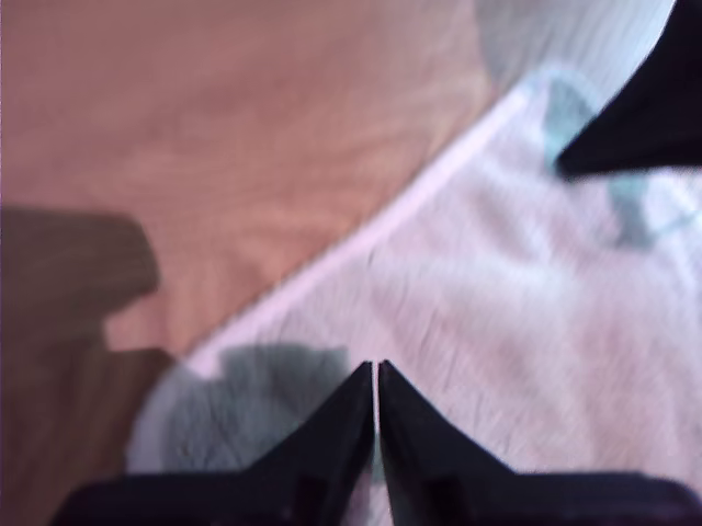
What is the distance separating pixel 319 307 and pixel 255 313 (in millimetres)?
23

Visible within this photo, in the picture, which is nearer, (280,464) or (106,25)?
(280,464)

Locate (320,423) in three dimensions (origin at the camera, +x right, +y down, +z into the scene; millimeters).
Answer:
(-7, 30, 96)

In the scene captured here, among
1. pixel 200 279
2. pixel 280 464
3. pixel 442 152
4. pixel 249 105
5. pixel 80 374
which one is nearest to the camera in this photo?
pixel 280 464

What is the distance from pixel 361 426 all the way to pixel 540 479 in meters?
0.051

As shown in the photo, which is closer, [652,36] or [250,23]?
[250,23]

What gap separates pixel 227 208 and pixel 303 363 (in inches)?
2.31

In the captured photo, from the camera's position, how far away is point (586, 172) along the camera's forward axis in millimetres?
221

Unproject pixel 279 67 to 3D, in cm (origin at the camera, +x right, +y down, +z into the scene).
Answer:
(-3.2, -8.1, 19.9)

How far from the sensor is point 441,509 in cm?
6.4

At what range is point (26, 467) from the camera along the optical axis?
12.5 cm

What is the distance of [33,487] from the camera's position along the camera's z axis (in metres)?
0.124

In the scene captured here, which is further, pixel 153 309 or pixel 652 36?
pixel 652 36

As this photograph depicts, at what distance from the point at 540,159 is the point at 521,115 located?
25 mm

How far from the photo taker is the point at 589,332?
0.707ft

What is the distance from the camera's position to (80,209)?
0.496 feet

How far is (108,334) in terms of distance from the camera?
14.3 cm

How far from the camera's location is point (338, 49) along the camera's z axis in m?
0.215

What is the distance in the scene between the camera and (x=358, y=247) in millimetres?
186

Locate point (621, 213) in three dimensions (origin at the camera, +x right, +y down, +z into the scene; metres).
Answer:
(0.134, -0.028, 0.254)

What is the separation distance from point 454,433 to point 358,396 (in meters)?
0.025

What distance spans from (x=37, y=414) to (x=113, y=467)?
0.94 inches

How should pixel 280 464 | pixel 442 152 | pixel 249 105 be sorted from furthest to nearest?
pixel 442 152 → pixel 249 105 → pixel 280 464
